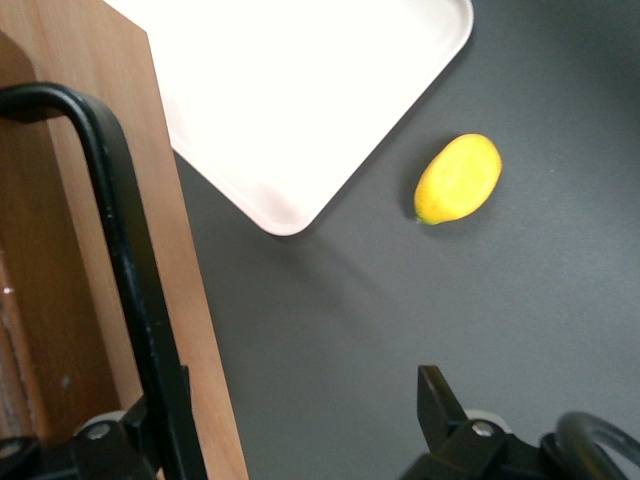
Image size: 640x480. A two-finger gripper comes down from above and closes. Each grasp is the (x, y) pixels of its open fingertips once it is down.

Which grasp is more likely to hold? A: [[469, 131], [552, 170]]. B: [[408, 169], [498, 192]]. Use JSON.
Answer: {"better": "B", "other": "slips"}

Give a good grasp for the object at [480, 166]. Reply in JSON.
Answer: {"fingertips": [[418, 157], [486, 206]]}

